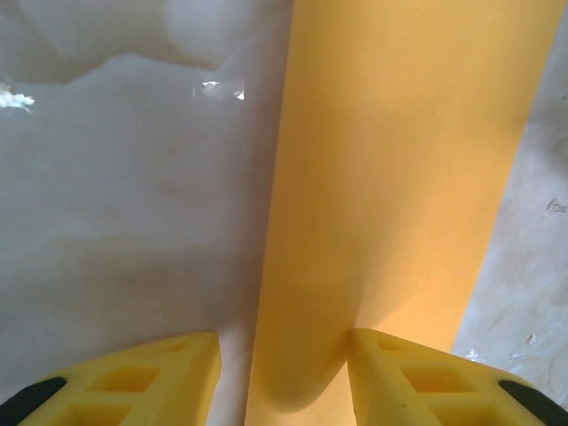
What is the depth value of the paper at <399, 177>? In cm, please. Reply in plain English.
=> In camera coordinates, the paper at <399, 177> has a depth of 9.1 centimeters.
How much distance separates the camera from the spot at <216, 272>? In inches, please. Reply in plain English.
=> Measured from the camera, the spot at <216, 272> is 3.4 inches away.
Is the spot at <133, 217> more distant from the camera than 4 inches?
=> No
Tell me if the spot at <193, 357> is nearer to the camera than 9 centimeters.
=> Yes
